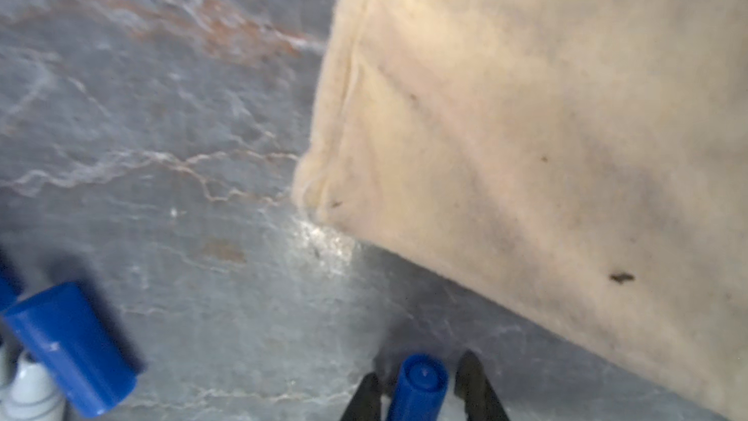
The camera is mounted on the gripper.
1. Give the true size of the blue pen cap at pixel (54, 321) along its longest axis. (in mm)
close to 35 millimeters
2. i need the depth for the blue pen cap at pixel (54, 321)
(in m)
Roughly 0.088 meters from the viewpoint.
